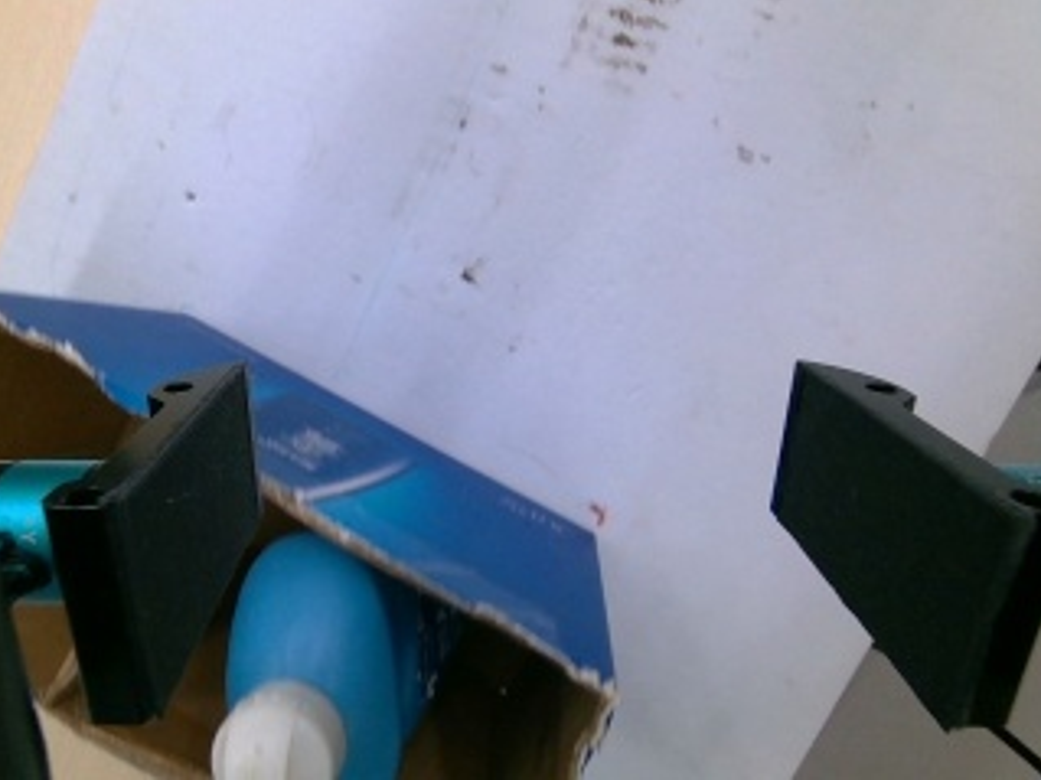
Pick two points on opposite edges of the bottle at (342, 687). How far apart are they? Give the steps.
True size ~ 6.3 cm
Endpoints: (230, 641), (420, 720)
Size in pixels = sqrt((420 - 230)**2 + (720 - 641)**2) = 206 px
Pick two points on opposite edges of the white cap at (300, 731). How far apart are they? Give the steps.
True size ~ 3.1 cm
Endpoints: (220, 731), (344, 731)
Size in pixels = 344 - 220 = 124 px
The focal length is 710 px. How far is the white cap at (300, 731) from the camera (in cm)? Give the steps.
Depth = focal length * true size / size in pixels = 710 * 3.1 / 124 = 17.8 cm
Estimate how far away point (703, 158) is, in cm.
33.9
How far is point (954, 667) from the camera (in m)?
0.072
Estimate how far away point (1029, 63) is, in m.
0.318
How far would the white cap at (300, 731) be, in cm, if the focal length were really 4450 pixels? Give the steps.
Depth = focal length * true size / size in pixels = 4450 * 3.1 / 124 = 111.2 cm
